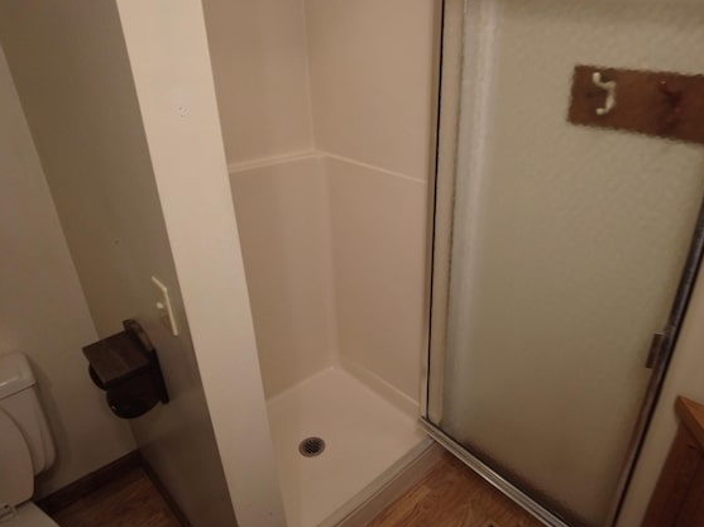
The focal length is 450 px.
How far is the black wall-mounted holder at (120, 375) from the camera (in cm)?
106.5
